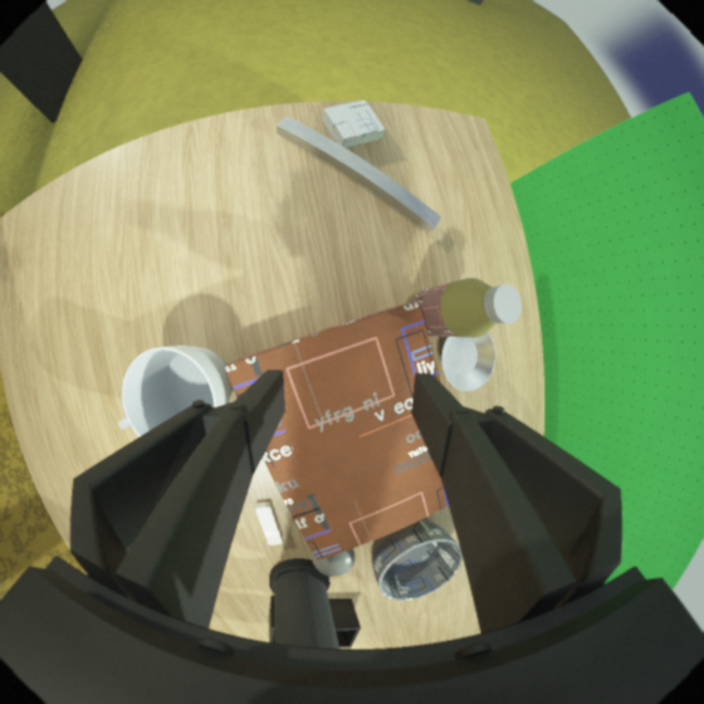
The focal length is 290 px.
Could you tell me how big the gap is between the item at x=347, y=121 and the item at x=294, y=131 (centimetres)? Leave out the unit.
0.7
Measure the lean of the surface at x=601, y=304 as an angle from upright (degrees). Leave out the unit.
0
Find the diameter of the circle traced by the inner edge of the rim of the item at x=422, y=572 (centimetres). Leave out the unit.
11.8
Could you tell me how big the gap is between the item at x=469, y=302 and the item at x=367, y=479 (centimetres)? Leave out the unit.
0.5
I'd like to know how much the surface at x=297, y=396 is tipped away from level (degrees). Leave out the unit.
0
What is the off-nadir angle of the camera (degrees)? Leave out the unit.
13
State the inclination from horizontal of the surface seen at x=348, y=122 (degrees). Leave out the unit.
0
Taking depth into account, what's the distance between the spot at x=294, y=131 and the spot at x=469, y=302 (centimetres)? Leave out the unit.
28.7
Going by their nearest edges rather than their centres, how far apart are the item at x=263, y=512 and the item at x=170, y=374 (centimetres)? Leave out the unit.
12.1
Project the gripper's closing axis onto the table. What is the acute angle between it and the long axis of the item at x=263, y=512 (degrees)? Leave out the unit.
80
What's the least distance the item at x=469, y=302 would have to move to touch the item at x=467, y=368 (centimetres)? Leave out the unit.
0.7
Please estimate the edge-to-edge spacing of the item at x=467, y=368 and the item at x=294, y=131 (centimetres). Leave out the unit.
12.2
